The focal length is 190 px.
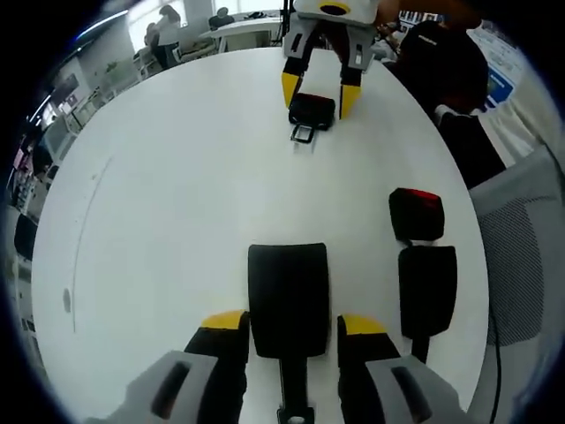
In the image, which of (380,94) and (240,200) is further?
(380,94)

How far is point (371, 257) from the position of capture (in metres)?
0.14

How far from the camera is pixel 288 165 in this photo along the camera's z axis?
0.562 feet

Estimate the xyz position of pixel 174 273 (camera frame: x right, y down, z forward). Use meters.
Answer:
(-0.096, 0.040, 0.132)

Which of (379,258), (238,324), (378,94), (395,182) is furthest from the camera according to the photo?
(378,94)

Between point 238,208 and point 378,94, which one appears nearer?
point 238,208

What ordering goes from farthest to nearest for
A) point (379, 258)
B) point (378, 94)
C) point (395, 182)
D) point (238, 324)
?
point (378, 94), point (395, 182), point (379, 258), point (238, 324)

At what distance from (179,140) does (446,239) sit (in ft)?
1.09

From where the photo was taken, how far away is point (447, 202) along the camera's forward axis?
163mm

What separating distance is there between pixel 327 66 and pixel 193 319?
1.507 ft

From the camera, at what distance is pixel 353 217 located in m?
0.15

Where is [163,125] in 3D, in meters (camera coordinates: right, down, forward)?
(-0.187, -0.148, 0.204)

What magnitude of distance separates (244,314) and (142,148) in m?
0.26

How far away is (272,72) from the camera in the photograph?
25.7 cm

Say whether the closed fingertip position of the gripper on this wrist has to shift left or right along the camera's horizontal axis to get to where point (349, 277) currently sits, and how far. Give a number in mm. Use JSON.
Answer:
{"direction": "right", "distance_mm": 43}

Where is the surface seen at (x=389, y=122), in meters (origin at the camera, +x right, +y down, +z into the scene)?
(0.143, -0.146, 0.209)

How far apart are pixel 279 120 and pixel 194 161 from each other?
108 mm

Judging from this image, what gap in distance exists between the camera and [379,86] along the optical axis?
0.26 m

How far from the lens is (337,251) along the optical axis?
14.2 cm

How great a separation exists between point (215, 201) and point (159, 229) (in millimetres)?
63

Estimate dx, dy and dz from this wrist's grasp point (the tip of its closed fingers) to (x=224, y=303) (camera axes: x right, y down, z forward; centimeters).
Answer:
(-5.2, 0.0, 1.0)

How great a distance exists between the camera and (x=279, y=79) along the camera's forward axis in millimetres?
243

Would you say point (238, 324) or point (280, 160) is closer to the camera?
point (238, 324)

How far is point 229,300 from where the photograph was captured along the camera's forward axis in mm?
126

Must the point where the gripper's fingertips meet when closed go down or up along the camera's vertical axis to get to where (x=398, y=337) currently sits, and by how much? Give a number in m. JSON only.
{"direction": "down", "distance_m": 0.035}

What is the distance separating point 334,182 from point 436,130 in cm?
25.6

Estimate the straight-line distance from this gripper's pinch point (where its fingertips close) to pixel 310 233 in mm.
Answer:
62
